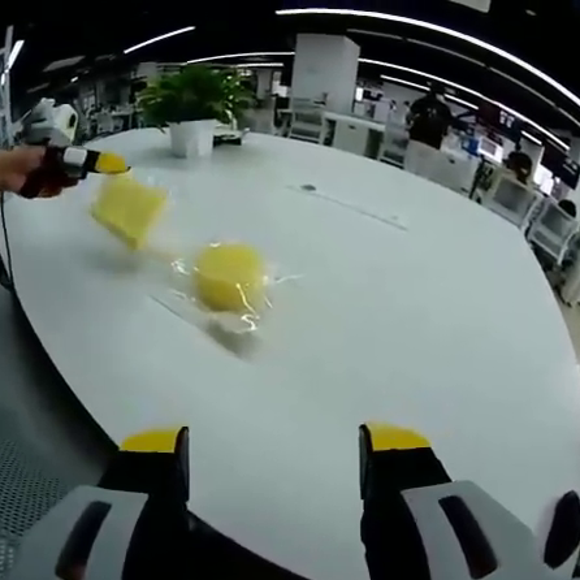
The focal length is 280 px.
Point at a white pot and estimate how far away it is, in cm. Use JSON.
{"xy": [190, 137], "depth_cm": 69.8}
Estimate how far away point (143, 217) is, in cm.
30.6
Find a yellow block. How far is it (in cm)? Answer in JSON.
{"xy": [228, 267], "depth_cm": 29.2}
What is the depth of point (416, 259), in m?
0.412
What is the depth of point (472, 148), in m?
3.447
